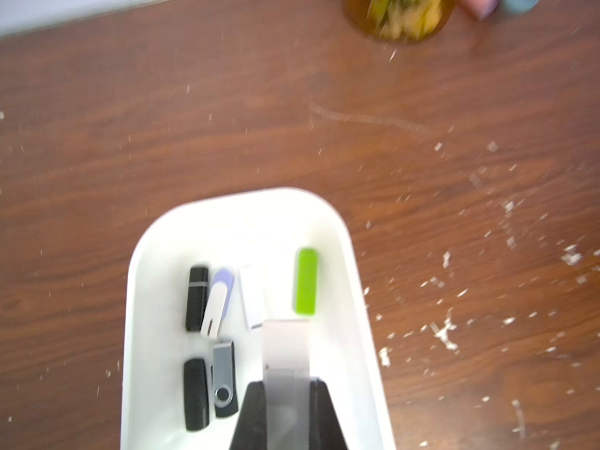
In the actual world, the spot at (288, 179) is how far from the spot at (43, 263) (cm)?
26.7 cm.
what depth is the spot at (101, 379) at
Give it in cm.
21.4 cm.
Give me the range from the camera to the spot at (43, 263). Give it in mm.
248 mm.
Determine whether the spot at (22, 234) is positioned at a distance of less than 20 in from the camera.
Yep.
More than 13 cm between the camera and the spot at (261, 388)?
Nope.
